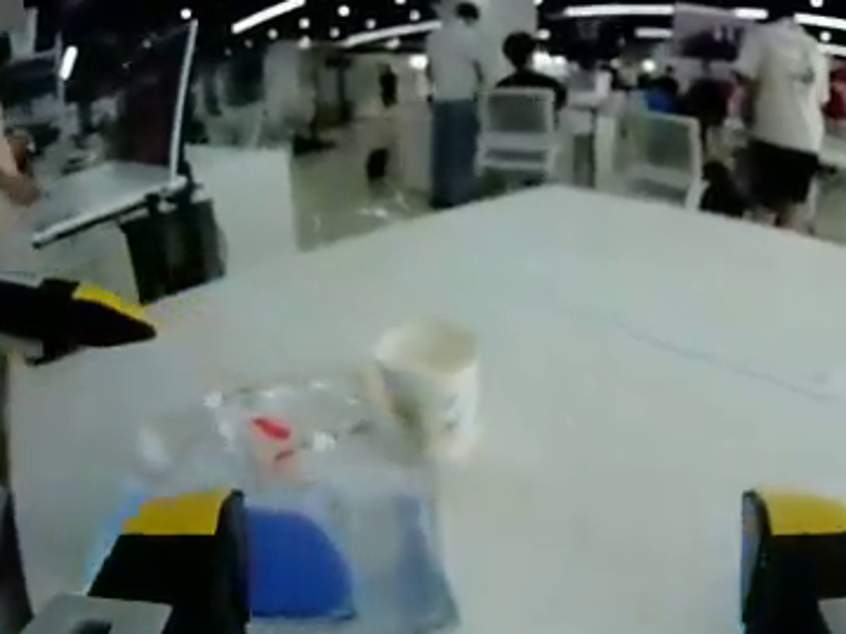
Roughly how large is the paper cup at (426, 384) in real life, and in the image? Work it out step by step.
Real size ≈ 9.2 cm
Opposite edges: (426, 321), (426, 451)
Apparent size = 451 - 321 = 130 px
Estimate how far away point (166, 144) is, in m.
0.61
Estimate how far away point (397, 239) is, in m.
0.82
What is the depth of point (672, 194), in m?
2.52
